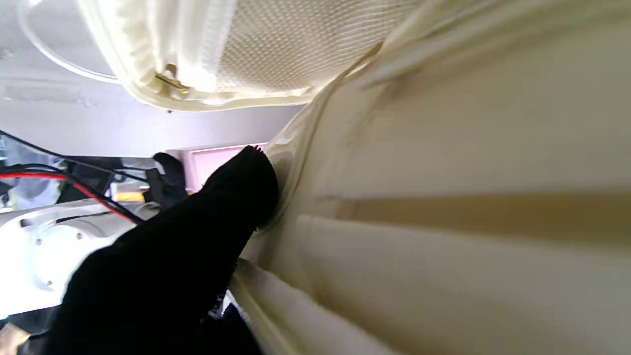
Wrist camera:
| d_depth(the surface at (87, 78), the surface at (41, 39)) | 0.068 m |
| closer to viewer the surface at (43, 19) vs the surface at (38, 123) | The surface at (43, 19) |
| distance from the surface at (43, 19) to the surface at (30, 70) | 0.102 m |
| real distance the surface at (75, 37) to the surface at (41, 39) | 0.032 m |
